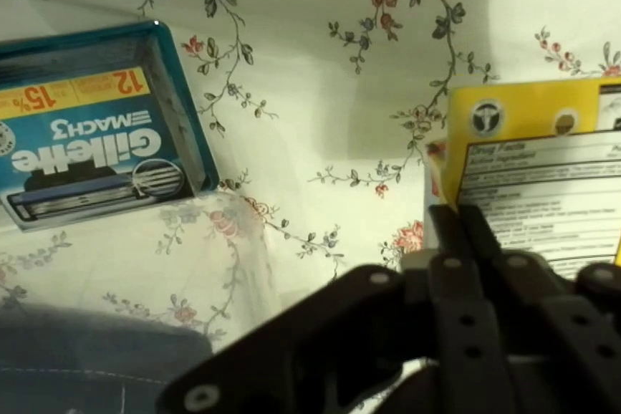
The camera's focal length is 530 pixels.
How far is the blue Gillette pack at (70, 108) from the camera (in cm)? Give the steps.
Physical size ≈ 9.2 cm
Edges: (55, 37), (94, 216)
Size in the image = √((94 - 55)² + (216 - 37)²) = 183 px
Distance from the camera = focal length · physical size / size in the image = 530 · 9.2 / 183 = 26.6 cm
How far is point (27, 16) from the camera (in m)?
0.250
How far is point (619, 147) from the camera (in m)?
0.165
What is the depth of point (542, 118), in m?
0.159
